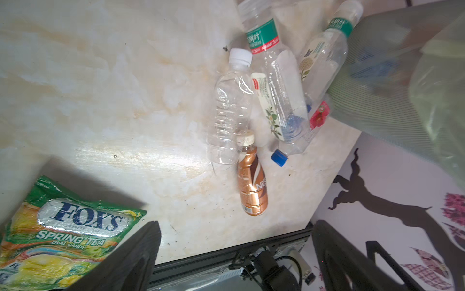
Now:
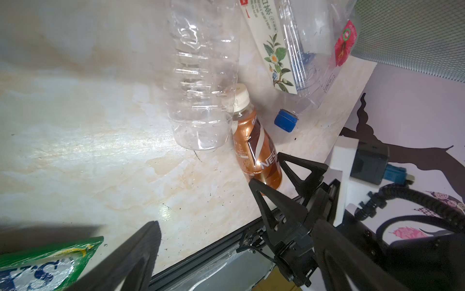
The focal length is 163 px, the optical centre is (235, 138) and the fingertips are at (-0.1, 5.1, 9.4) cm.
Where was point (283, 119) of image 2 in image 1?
[277, 156]
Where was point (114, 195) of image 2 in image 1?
[160, 184]
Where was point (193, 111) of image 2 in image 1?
[218, 140]
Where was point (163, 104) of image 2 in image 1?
[204, 134]
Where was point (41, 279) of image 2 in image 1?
[112, 225]
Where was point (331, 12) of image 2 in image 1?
[306, 98]
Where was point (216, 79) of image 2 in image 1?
[235, 124]
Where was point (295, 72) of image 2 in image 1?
[282, 128]
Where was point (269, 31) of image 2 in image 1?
[268, 104]
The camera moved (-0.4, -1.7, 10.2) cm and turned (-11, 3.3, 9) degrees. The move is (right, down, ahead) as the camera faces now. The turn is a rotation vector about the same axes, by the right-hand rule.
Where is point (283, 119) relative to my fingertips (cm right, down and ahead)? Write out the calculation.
Match in image 1: (277, 156)
Lens distortion: small
Without the rotation = (277, 156) rotated by (11, -3.3, -9) degrees = (267, 119)
Shift in x = 267 - 283 = -16 px
Pixels from centre = 267 - 235 = 32 px
Depth = (focal length * move right - pixels from centre * move ahead) / shift = (163 * (-0.4) - 32 * 10.2) / (-16) = (-65.2 - 326.4) / (-16) = -391.6 / (-16) = 24.5 cm
Right of the camera = (x - centre x) * depth / focal length = (283 - 235) * 24.5 / 163 = 7.2 cm
Down from the camera = (y - centre y) * depth / focal length = (119 - 138) * 24.5 / 163 = -2.9 cm
From the fingertips = (right, down, depth) - fingertips = (7.2, -2.9, 24.5) - (-0.1, 5.1, 9.4) = (7.3, -8.0, 15.1) cm
Between the fingers? no
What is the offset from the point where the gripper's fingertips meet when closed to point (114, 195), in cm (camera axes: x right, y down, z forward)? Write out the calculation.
Match in image 1: (160, 184)
Lens distortion: small
Without the rotation = (160, 184) rotated by (11, -3.3, -9) degrees = (157, 164)
Shift in x = 157 - 114 = 43 px
Pixels from centre = 157 - 235 = -78 px
Depth = (focal length * move right - pixels from centre * move ahead) / shift = (163 * (-0.4) - (-78) * 10.2) / 43 = (-65.2 - (-795.6)) / 43 = 730.4 / 43 = 17.0 cm
Right of the camera ~ -12.7 cm
Down from the camera ~ 5.6 cm
From the fingertips = (right, down, depth) - fingertips = (-12.7, 5.6, 17.0) - (-0.1, 5.1, 9.4) = (-12.6, 0.5, 7.6) cm
Between the fingers? no
